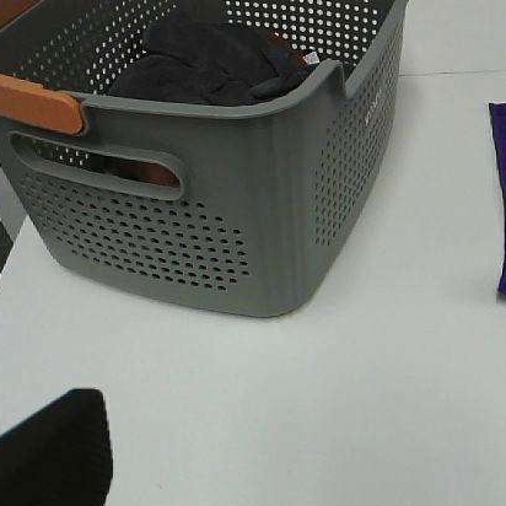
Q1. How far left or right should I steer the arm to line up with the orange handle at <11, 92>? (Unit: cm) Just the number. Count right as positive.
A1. -17.2

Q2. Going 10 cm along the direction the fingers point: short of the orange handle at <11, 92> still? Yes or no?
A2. Yes

